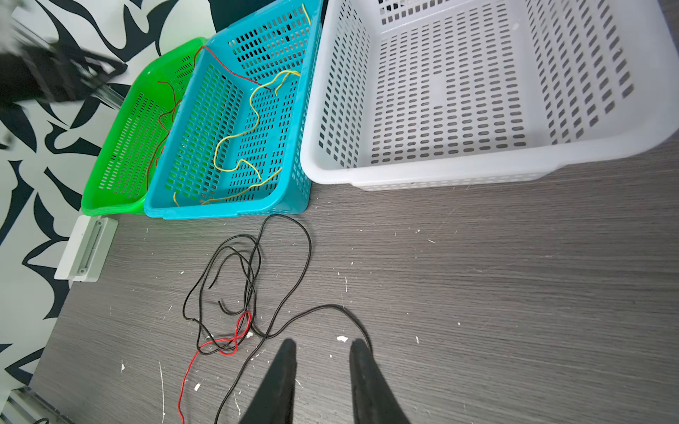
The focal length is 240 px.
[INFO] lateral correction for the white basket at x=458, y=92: 166 mm right
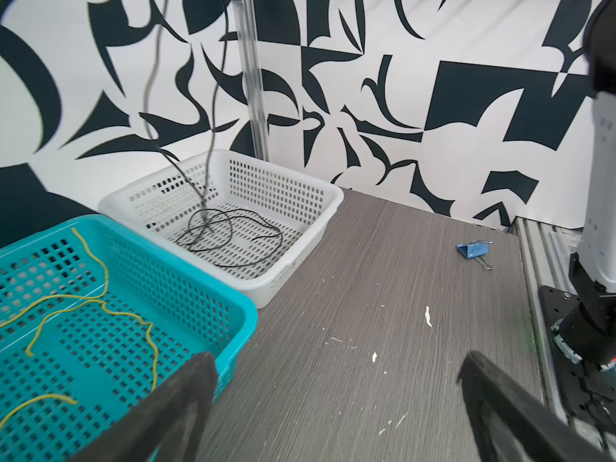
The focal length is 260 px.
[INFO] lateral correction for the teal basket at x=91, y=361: 308 mm left
